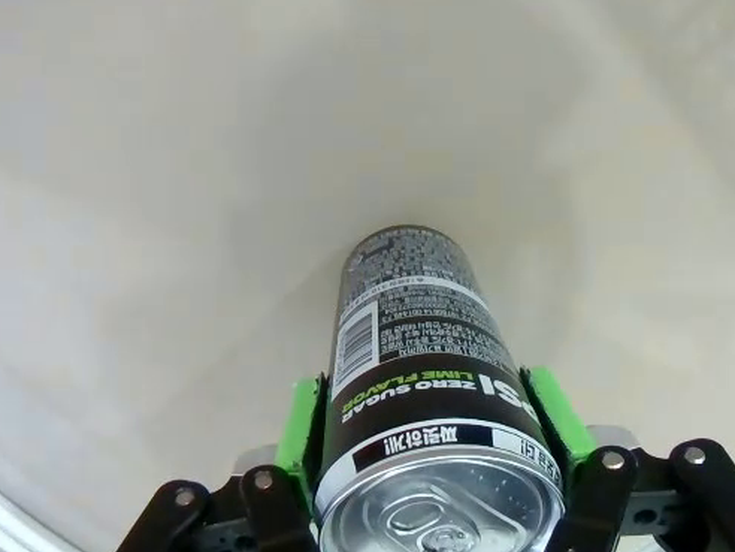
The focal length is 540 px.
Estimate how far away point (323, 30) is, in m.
0.197
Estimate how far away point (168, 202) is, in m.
0.216
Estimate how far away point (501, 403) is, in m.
0.112
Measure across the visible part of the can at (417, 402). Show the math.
Physical size: about 4.8 cm
Edges: (327, 402), (528, 402)
Size in pixels = 528 - 327 = 201 px
